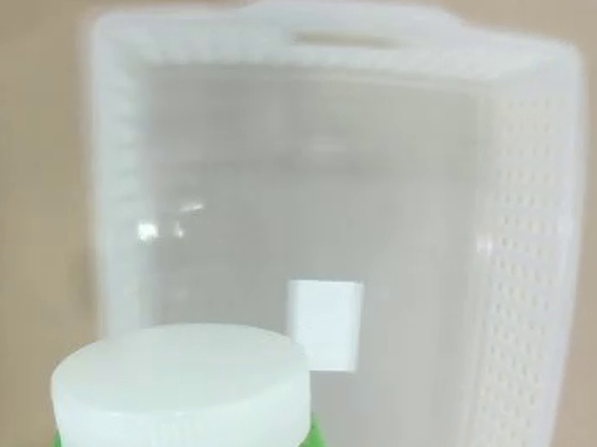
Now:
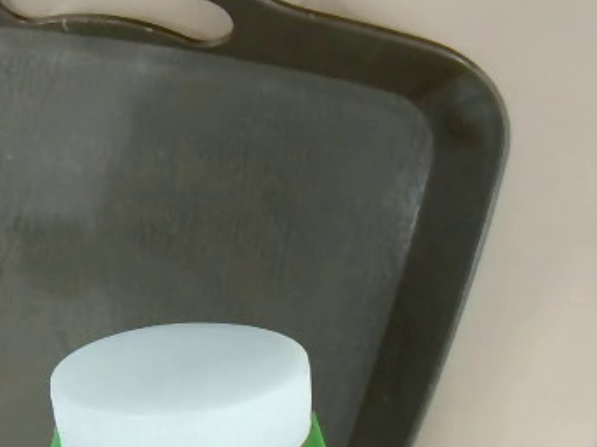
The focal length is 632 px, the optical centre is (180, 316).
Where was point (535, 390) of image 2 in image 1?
[32, 255]
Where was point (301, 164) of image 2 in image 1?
out of view
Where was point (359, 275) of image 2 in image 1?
out of view
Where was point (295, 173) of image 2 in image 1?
out of view
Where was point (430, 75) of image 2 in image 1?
out of view
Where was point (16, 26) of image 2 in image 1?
out of view
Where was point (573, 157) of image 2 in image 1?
out of view
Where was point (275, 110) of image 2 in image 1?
out of view
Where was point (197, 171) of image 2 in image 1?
out of view
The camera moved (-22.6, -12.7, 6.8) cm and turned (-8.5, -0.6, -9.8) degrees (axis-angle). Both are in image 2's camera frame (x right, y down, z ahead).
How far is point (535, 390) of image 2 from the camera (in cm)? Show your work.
Match in image 1: (32, 255)
Lens distortion: too large to triangulate
Estimated depth ≈ 25.5 cm
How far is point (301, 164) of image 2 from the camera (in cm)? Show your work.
Match in image 1: out of view, so can't triangulate
Estimated depth ≈ 22.5 cm
